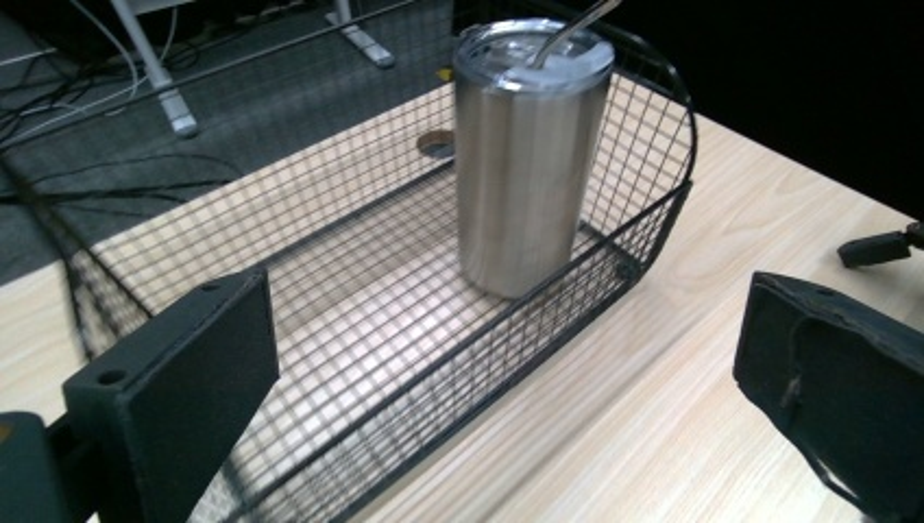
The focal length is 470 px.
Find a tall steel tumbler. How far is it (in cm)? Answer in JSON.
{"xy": [528, 153], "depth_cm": 25.4}
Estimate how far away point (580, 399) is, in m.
0.314
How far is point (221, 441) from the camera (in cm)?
7.3
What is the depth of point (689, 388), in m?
0.320
